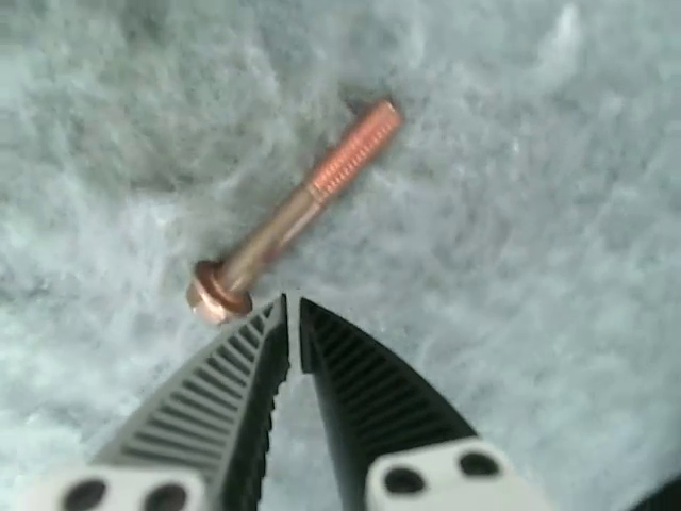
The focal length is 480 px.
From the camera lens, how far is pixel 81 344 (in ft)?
0.51

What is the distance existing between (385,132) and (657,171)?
0.249 feet

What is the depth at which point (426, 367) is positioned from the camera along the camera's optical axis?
0.16 m

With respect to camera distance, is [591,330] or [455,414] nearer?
[455,414]

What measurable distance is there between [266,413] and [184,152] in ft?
0.23

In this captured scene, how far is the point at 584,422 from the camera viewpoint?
0.570 ft

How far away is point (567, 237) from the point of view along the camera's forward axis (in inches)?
5.45

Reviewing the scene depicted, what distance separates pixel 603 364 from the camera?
162 mm

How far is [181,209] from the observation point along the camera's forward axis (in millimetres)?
135

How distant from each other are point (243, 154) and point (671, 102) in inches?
4.43

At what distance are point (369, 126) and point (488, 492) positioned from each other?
0.09 metres

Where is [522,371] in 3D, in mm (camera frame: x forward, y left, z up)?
(162, -62, -37)

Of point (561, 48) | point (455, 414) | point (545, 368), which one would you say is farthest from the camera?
point (545, 368)

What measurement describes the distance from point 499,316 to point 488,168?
0.160 ft

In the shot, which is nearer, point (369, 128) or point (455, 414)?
point (455, 414)

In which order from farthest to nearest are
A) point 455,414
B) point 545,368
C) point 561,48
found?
1. point 545,368
2. point 561,48
3. point 455,414

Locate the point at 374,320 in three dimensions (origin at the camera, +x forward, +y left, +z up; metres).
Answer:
(0.154, -0.011, -0.019)

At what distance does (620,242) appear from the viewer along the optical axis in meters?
0.14

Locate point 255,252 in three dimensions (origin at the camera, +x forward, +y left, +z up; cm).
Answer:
(13.7, 2.4, 0.2)

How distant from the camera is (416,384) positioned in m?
0.09

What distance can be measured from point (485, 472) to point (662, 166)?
0.10 meters

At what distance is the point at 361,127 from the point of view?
12.3 centimetres
